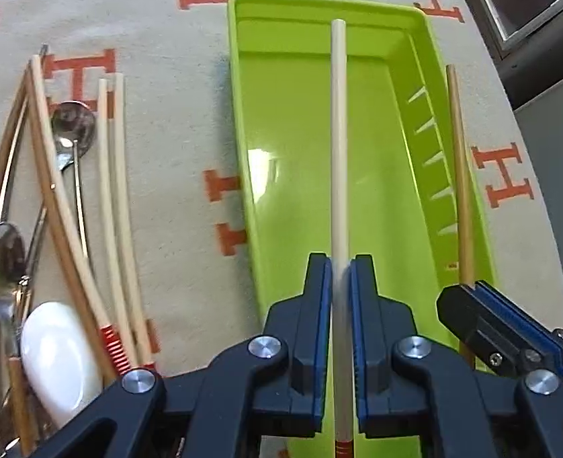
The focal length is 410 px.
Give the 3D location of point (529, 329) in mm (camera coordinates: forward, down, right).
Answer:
(125, 39, 85)

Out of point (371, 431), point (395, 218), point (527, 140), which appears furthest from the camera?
point (527, 140)

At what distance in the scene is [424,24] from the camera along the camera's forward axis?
0.205 metres

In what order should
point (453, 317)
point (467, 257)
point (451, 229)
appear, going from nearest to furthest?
1. point (453, 317)
2. point (467, 257)
3. point (451, 229)

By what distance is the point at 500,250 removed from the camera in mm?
243

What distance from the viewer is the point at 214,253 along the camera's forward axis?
0.205m

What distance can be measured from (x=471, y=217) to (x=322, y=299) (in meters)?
0.121

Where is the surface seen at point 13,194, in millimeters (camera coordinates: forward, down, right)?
(185, -11, -142)

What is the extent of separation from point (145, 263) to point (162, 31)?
133 millimetres

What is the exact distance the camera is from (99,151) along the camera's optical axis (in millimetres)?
197

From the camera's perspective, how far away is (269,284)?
206 mm

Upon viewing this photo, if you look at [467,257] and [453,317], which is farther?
[467,257]

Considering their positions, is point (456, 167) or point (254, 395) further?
point (456, 167)

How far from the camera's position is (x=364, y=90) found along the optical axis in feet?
0.780

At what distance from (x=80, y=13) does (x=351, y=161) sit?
18.9 cm

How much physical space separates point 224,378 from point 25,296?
0.152 m

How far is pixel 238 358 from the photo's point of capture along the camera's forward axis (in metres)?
0.085

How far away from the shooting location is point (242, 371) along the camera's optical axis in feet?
0.267

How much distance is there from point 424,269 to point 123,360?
167mm

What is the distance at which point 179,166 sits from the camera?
208 mm

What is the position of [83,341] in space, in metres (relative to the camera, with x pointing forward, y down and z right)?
(0.175, 0.056, -0.093)
